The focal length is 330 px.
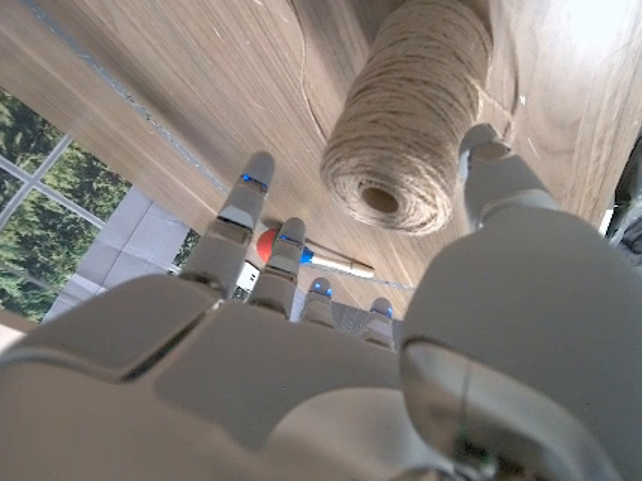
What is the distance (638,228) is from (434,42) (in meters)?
1.54

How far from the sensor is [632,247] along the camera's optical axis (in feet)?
4.02

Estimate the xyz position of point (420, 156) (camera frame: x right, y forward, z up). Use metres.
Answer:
(0.041, 0.133, 0.032)

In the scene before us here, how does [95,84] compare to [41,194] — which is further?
[41,194]

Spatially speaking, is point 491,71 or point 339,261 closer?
point 491,71

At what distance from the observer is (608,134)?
184mm

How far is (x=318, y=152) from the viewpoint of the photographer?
0.34 meters

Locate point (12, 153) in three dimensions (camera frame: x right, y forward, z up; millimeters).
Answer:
(-438, 547, 116)

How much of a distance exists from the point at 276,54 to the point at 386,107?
0.14 meters

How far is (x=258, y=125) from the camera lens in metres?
0.34

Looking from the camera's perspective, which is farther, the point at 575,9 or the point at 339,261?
the point at 339,261

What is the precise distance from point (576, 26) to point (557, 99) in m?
0.04

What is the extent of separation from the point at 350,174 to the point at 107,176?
2.089 feet

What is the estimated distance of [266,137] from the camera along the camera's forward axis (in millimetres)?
351

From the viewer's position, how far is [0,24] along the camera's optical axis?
0.39m

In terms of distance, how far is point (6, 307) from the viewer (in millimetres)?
561

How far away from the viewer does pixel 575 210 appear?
24.7 cm

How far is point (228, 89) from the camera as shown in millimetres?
312

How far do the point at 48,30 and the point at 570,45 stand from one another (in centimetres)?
44.4

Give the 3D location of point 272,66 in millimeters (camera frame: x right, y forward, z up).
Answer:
(-35, 264, 123)

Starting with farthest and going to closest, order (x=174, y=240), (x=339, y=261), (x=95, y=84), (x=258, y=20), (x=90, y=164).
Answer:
(x=174, y=240) → (x=90, y=164) → (x=339, y=261) → (x=95, y=84) → (x=258, y=20)

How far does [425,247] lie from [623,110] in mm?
257

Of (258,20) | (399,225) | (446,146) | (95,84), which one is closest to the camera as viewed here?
(446,146)
